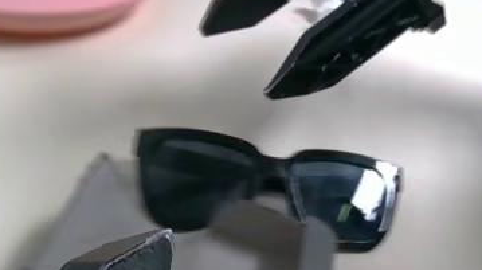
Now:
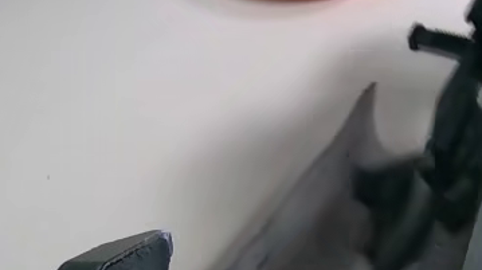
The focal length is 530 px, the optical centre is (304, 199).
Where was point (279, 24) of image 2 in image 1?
[9, 75]
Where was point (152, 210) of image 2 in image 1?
out of view
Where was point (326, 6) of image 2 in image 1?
[71, 49]
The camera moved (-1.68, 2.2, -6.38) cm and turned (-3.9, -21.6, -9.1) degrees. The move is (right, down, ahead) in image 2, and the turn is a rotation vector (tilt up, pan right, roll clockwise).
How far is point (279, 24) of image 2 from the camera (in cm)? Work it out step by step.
Match in image 1: (9, 75)
Lens distortion: too large to triangulate
Estimated depth ~ 41.9 cm
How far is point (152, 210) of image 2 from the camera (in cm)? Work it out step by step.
Match in image 1: out of view, so can't triangulate
Estimated depth ~ 29.4 cm
